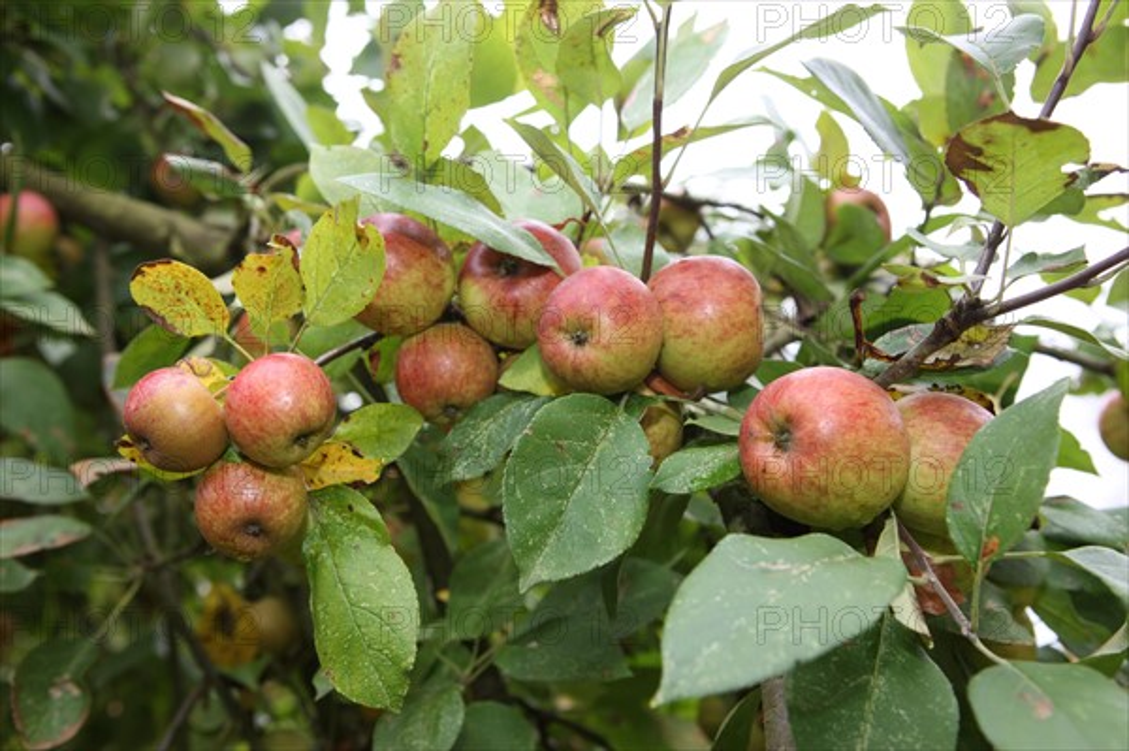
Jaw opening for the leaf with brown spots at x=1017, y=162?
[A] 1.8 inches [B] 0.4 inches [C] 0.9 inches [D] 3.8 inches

[A] 1.8 inches

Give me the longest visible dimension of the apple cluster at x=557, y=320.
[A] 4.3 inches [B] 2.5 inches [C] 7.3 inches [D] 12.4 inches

[C] 7.3 inches

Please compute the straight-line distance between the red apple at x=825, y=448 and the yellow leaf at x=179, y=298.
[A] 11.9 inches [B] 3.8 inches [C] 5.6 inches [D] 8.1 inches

[A] 11.9 inches

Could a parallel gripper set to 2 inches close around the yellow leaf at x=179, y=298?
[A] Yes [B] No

[A] Yes

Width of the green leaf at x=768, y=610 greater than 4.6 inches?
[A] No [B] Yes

[A] No

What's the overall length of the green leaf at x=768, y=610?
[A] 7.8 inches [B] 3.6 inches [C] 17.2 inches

[B] 3.6 inches

